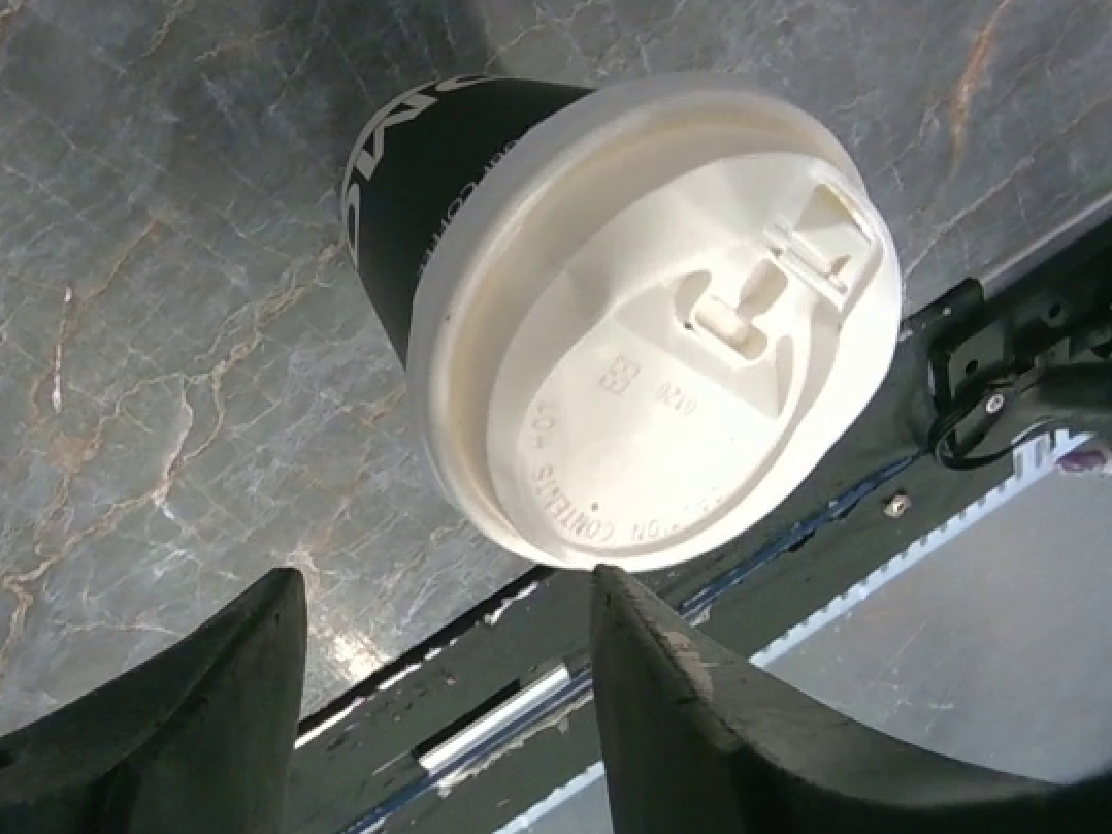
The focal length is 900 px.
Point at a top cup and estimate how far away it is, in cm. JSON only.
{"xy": [619, 242], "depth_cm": 12.8}
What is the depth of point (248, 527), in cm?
27.3
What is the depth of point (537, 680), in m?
0.36
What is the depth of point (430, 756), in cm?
35.8
